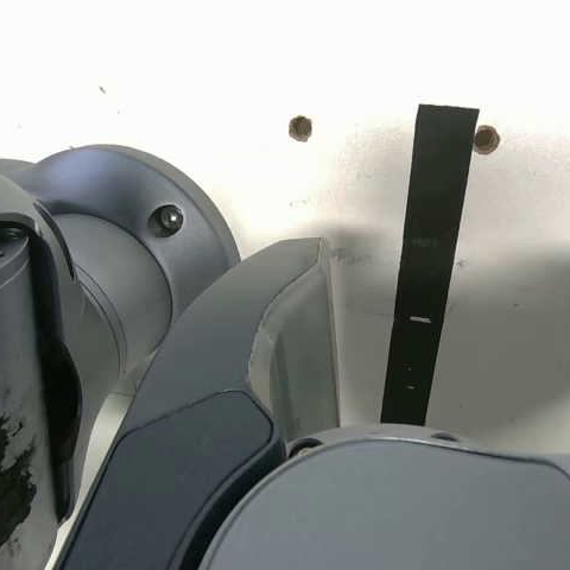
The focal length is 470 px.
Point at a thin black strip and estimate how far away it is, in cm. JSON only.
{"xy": [443, 139], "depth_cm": 15.9}
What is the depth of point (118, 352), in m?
0.154
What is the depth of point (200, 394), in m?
0.076
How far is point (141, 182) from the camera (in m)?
0.172
